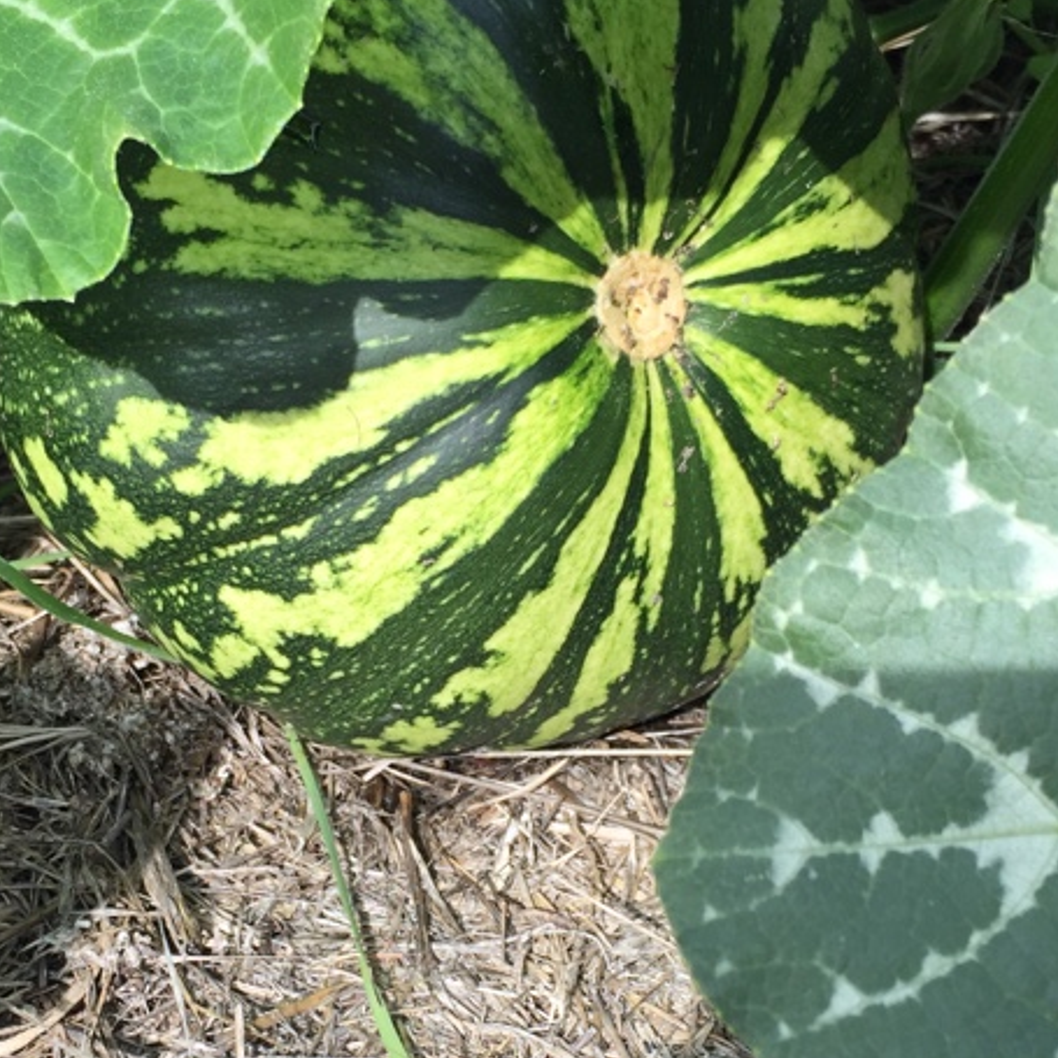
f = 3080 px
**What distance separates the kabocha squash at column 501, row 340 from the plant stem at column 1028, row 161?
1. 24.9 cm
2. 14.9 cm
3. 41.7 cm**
2

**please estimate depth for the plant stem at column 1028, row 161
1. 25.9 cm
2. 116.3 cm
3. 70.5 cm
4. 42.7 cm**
3

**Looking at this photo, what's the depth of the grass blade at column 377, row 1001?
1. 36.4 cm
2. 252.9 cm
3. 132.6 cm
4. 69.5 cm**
4

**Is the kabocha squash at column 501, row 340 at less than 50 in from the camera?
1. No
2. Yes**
2

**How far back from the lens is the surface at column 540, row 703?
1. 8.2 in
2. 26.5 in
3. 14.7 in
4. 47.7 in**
2

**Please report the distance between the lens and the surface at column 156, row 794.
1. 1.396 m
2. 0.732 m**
2

